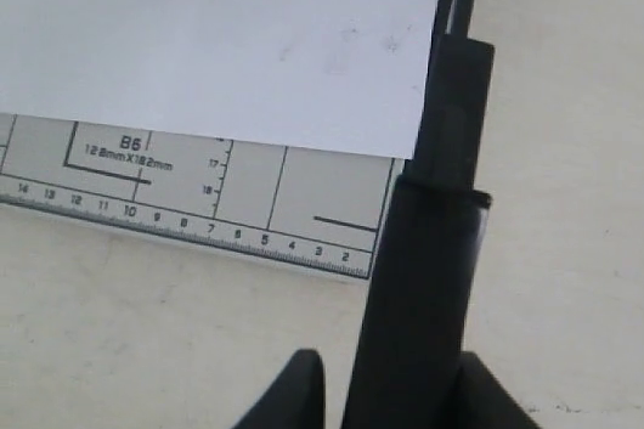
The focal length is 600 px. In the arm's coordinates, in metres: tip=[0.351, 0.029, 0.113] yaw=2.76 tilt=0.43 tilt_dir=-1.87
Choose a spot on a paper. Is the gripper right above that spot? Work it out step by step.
Paper: pixel (293, 56)
Spot straight below the gripper: (383, 395)
Gap right in the picture ~ -0.037 m
Gap up in the picture ~ 0.106 m
Picture right, in the arm's axes = (cos(yaw), sin(yaw)) = (cos(2.76), sin(2.76)) = (-0.928, 0.372)
Picture up, in the arm's axes = (-sin(yaw), cos(yaw)) = (-0.372, -0.928)
Move = gap right * picture right + gap up * picture up = -0.037 * (-0.928, 0.372) + 0.106 * (-0.372, -0.928) = (-0.005, -0.112) m
Target = tip + move = (0.351, 0.029) + (-0.005, -0.112) = (0.346, -0.083) m
Length of the move = sqrt((-0.005)**2 + (-0.112)**2) = 0.112 m
Lined up (within 0.02 m)? 0.112 >= 0.02, so no
